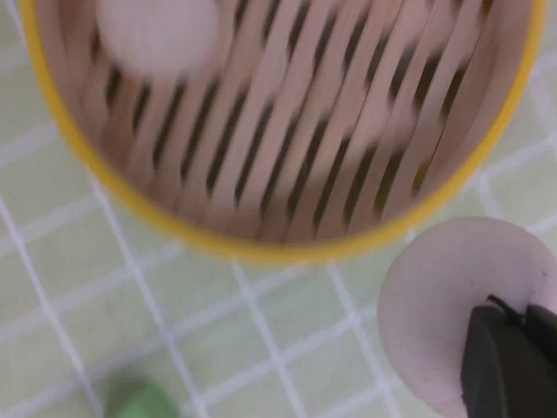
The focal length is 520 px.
Input: How far does the spot at (63,355) lie from the point of view of this shot? Use a full sentence.
Output: The camera is separated from the spot at (63,355) by 281 mm.
Input: I need to know: is the spot at (284,82) over 600 mm from the camera? Answer yes or no.
Output: no
Input: Taking depth into account, what's the distance between the spot at (29,353) and the spot at (467,376)? Use a full sentence.
Output: The real-world distance between the spot at (29,353) and the spot at (467,376) is approximately 245 mm.
Input: how about the spot at (467,376), is it farther than 60 mm from the camera
Answer yes or no.
Output: yes
Input: The spot at (284,82) to the spot at (63,355), how far? Use a full sentence.
Output: The distance of the spot at (284,82) from the spot at (63,355) is about 182 mm.
Input: distance camera the spot at (10,152)
Use a full sentence.
Output: Looking through the camera, the spot at (10,152) is about 275 mm away.
Input: Work out how far the spot at (213,220) is from the camera's viewpoint. Use a full sentence.
Output: The picture puts the spot at (213,220) at a depth of 257 mm.
